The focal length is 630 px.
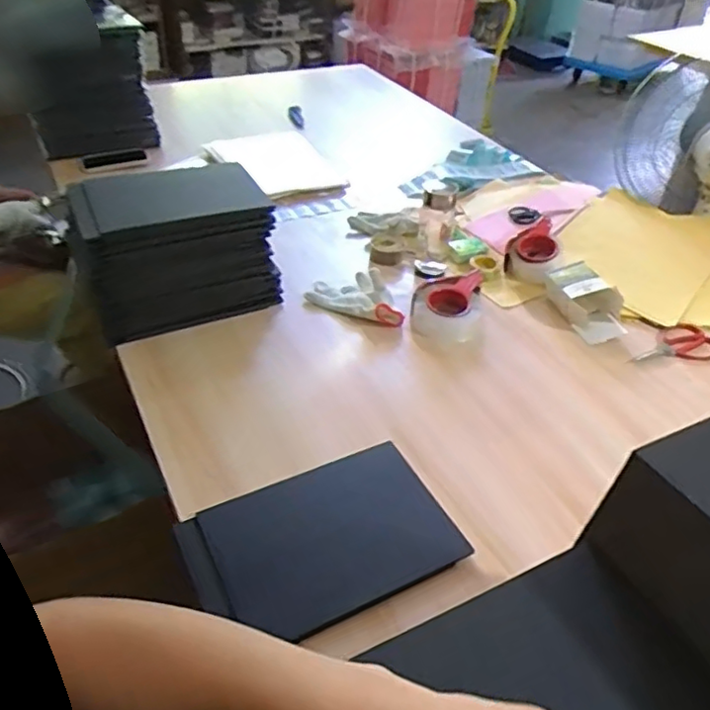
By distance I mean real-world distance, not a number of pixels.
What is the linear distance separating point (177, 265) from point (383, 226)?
488 mm

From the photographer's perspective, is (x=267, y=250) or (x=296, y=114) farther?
(x=296, y=114)

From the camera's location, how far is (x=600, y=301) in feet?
3.83

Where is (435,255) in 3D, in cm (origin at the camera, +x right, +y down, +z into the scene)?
(16.3, -20.1, 128.0)

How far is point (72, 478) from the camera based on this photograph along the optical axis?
1.50 metres

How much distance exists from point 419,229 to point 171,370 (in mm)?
600

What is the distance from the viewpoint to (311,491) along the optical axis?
856 millimetres

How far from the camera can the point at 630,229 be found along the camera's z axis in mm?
1453

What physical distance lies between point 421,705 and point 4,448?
138.1cm

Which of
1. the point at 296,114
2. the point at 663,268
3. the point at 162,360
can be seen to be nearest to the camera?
the point at 162,360

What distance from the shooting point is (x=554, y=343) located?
114.3 cm

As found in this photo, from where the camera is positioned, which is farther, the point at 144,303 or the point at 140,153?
the point at 140,153

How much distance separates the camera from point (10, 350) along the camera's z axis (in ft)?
5.78

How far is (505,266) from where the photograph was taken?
4.331 feet

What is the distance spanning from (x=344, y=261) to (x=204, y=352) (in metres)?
0.38

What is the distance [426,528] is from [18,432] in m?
1.06

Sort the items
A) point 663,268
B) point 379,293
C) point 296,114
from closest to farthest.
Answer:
1. point 379,293
2. point 663,268
3. point 296,114

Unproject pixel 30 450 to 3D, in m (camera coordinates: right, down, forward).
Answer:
(-0.746, 0.219, 1.453)

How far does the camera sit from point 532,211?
57.08 inches

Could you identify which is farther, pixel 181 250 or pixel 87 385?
pixel 87 385

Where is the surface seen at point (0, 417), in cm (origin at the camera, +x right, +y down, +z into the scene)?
(-78.7, 13.9, 140.5)

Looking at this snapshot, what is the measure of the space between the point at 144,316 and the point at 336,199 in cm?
66.9

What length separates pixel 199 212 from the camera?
1079 millimetres
